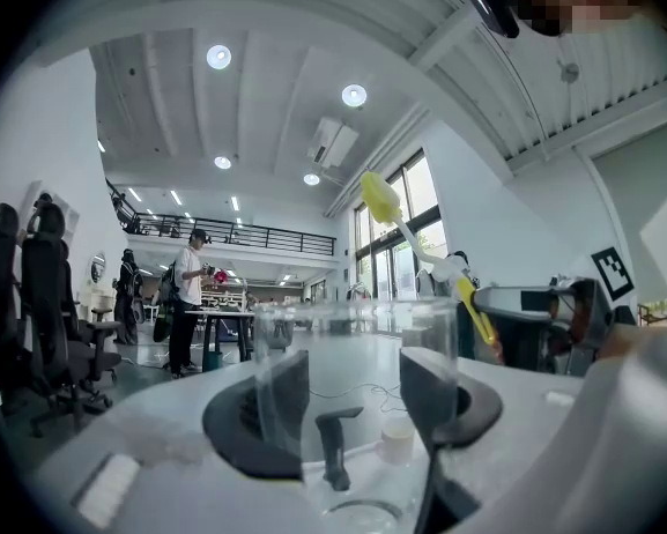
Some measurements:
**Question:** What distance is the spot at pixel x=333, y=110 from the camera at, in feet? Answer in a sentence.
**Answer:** The spot at pixel x=333, y=110 is at a depth of 11.5ft.

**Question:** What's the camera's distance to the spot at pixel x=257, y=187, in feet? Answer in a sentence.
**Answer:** The camera's distance to the spot at pixel x=257, y=187 comes out to 19.1ft.

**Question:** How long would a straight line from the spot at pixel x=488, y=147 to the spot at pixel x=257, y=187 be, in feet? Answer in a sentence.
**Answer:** The distance from the spot at pixel x=488, y=147 to the spot at pixel x=257, y=187 is 21.6ft.

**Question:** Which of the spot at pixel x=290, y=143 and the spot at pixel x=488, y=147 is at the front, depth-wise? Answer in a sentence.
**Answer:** Of the spot at pixel x=290, y=143 and the spot at pixel x=488, y=147, the one in front from the camera's view is the spot at pixel x=488, y=147.

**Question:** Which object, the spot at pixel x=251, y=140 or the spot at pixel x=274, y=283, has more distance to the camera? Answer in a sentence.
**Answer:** As for the spot at pixel x=251, y=140 and the spot at pixel x=274, y=283, the farther away is the spot at pixel x=274, y=283.

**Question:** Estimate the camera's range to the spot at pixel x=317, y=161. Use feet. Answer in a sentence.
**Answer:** The scene depth at the spot at pixel x=317, y=161 is 13.4ft.

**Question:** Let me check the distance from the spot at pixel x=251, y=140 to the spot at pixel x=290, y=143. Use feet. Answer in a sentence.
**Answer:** The distance separating the spot at pixel x=251, y=140 and the spot at pixel x=290, y=143 is roughly 4.2ft.

